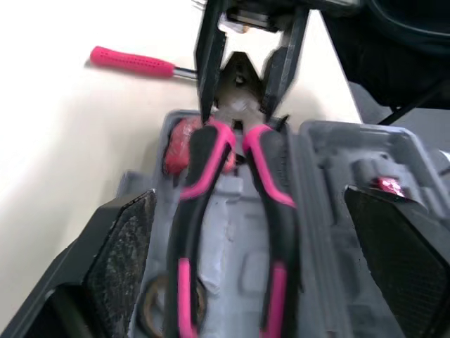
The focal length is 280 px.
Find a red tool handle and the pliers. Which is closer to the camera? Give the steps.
Red tool handle: pixel (141, 65), depth: about 30.9 cm
Pliers: pixel (211, 144), depth: about 12.7 cm
Comparison: 12.7 < 30.9
Closer: pliers
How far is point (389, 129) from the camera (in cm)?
26.3
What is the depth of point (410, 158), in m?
0.26
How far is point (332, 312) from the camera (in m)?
0.17
